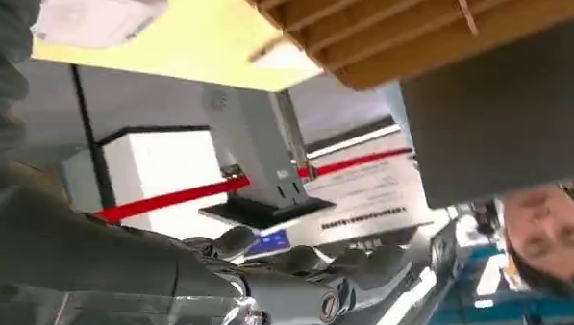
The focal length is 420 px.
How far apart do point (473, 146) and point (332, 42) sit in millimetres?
144

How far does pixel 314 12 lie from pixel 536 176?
21.0 cm

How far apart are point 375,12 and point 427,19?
41 mm

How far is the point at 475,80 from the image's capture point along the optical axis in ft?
1.106

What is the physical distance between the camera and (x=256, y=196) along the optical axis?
5.247 feet

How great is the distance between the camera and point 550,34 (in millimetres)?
311

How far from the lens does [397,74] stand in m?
0.334

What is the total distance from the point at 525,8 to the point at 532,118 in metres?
0.085

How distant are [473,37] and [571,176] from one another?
12.7cm

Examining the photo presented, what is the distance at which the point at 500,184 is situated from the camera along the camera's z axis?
324mm

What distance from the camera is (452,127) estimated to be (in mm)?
345

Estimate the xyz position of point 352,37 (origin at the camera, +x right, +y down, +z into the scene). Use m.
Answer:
(0.050, -0.096, 0.315)

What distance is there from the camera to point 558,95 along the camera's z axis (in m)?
0.307

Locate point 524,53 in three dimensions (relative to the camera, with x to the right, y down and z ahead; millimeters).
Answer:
(189, -87, 319)

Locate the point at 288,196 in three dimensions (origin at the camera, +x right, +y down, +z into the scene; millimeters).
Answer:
(9, 129, 1575)

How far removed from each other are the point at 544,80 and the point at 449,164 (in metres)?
0.097

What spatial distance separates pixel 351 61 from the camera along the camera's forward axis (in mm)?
320

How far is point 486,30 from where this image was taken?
29.8cm
